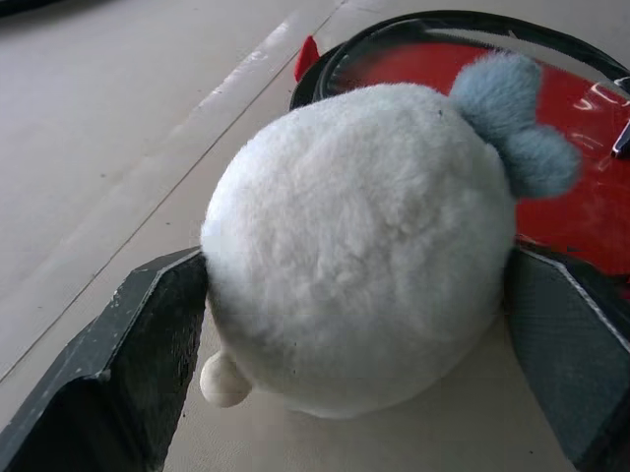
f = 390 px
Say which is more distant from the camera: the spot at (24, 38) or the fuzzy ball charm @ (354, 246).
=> The spot at (24, 38), by depth.
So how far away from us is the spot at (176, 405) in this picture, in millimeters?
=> Somewhere near 76 mm.
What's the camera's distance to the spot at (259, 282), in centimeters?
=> Around 7.7 cm.
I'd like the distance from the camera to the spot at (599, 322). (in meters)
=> 0.060 m from the camera.
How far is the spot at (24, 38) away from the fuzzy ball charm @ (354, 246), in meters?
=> They're about 0.220 m apart.
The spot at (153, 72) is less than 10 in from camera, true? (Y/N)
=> Y
